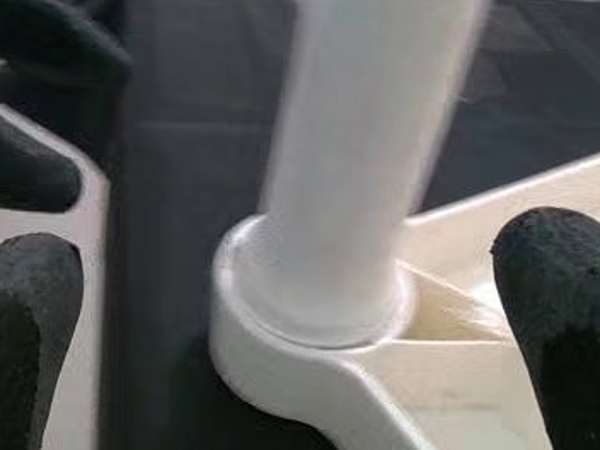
Which of the two, the spot at (253, 28) or the spot at (409, 125), is further from the camera?

The spot at (253, 28).

As seen in the photo, which lies farther from the camera: the spot at (590, 336) or the spot at (365, 299)?

The spot at (365, 299).

Give the 3D distance separating the spot at (594, 176) and the spot at (418, 282). Give it in mm.

Roughly 109 millimetres.

